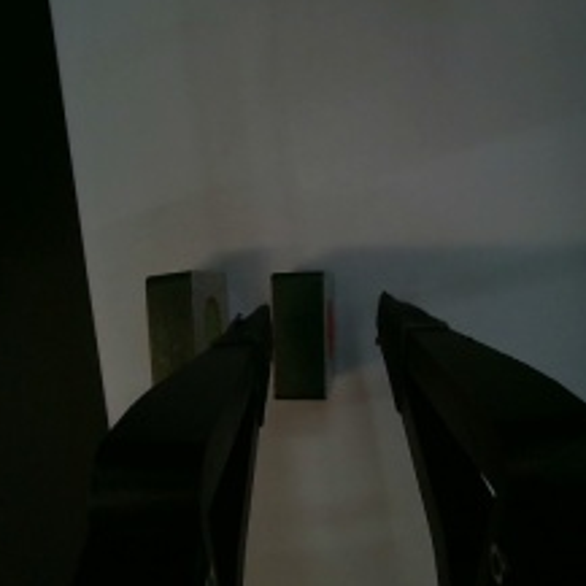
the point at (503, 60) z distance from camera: 17 cm
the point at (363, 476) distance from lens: 19 cm
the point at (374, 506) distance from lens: 19 cm
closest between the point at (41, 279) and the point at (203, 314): The point at (203, 314)
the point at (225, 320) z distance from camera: 19 cm
